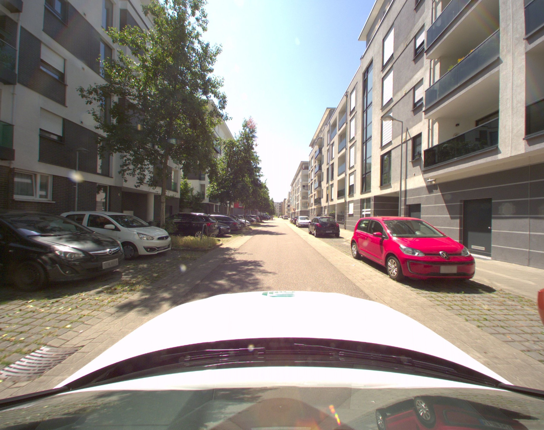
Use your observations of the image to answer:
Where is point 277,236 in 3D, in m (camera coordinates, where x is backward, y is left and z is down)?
(-14.84, -0.09, 1.62)

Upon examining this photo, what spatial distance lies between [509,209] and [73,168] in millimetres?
18505

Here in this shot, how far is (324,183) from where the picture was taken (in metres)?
32.2

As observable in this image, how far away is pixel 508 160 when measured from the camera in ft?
21.6

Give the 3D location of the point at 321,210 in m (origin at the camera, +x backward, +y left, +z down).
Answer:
(-34.59, -7.69, -0.51)

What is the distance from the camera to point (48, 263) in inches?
150

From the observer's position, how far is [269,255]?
761 centimetres

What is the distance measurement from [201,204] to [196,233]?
1868 cm

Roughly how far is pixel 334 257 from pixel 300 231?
38.5ft

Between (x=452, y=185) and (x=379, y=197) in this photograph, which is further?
(x=379, y=197)

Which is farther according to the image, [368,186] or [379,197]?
[368,186]

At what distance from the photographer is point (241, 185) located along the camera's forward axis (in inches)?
800

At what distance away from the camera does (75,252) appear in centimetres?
405

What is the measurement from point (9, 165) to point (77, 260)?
807cm

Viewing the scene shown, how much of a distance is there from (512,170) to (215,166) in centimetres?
1173

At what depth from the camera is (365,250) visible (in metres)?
6.18

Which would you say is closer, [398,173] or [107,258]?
[107,258]

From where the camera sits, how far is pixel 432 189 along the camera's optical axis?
986 cm

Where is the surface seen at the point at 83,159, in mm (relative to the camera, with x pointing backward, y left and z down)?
(-11008, 10376, -2877)

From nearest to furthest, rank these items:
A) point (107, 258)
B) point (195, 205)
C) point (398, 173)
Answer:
point (107, 258), point (398, 173), point (195, 205)

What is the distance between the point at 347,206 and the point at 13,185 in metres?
22.7

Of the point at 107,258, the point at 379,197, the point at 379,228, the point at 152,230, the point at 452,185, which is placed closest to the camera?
the point at 107,258

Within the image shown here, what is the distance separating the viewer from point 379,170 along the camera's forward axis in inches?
591
